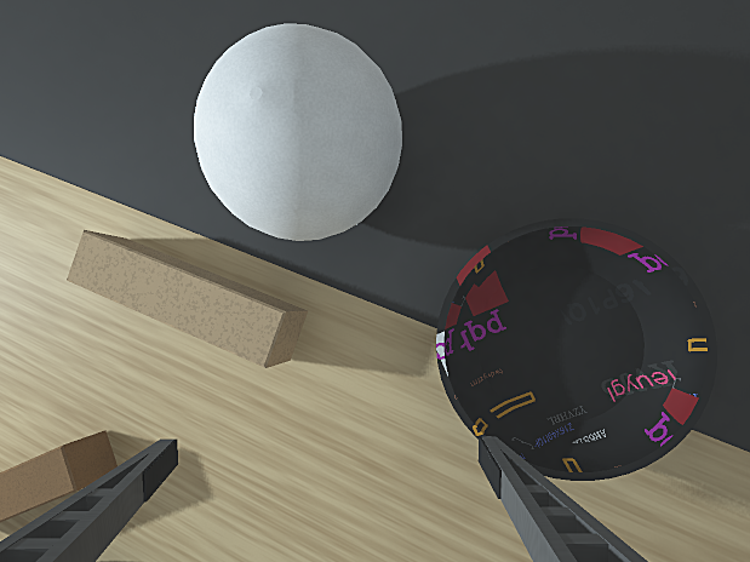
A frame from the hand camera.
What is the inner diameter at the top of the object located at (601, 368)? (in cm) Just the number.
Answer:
8
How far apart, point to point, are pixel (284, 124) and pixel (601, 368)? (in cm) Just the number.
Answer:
13
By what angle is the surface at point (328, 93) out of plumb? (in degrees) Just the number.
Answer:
54
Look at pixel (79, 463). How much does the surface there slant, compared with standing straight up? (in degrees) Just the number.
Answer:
0
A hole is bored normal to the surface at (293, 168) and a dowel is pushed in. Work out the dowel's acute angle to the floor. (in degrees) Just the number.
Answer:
53
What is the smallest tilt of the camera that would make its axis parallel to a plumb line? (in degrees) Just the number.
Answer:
12
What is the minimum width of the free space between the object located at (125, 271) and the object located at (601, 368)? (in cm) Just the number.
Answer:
5
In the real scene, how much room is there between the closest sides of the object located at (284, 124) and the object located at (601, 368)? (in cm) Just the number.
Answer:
3
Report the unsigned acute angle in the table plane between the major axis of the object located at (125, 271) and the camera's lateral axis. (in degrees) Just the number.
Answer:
20
